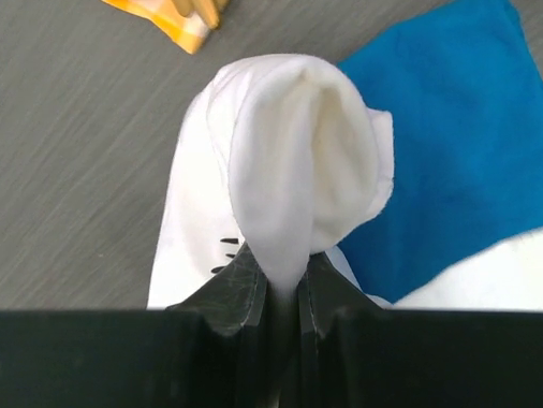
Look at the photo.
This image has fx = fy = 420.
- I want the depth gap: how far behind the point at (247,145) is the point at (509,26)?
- 8.6 cm
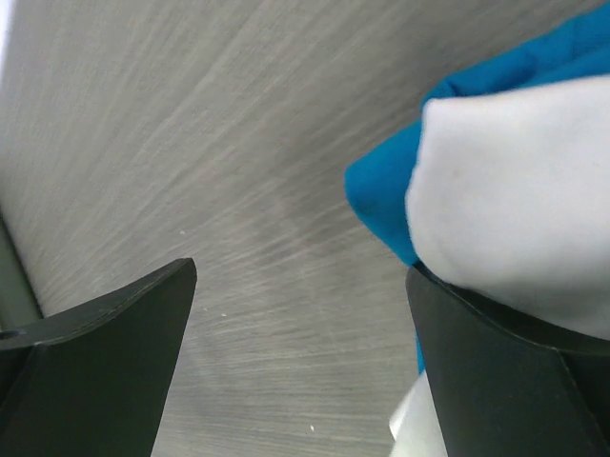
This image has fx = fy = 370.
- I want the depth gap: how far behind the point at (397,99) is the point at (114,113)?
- 13.7 cm
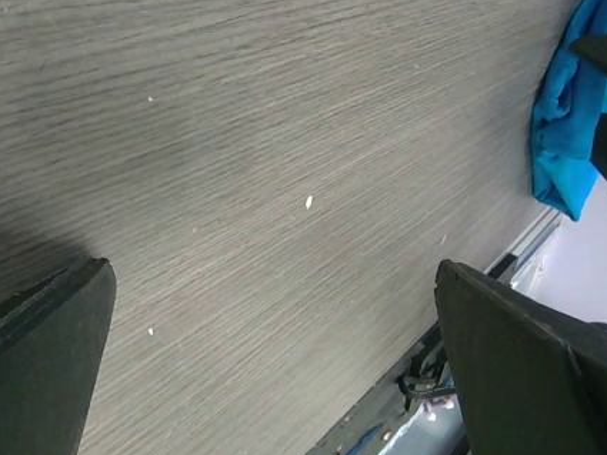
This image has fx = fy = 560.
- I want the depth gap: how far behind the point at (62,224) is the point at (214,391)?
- 9.4 cm
